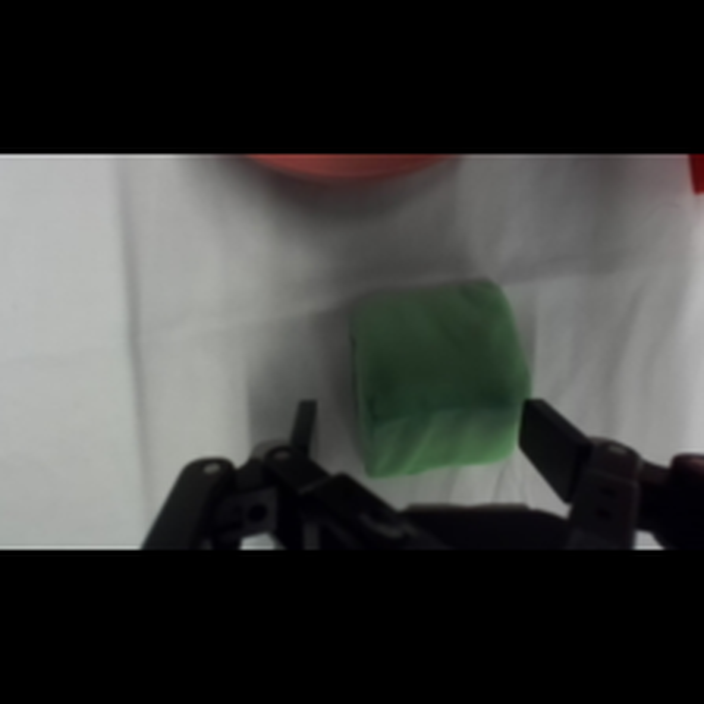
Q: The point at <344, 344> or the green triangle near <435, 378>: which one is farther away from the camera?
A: The point at <344, 344>.
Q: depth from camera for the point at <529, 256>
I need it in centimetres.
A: About 20.1 cm.
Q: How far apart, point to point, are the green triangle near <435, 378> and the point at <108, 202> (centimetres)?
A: About 19.0 cm.
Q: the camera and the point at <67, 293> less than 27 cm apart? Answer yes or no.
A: Yes.
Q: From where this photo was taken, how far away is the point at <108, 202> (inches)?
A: About 7.8 in.
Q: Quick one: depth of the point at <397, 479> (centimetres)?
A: About 21.6 cm.
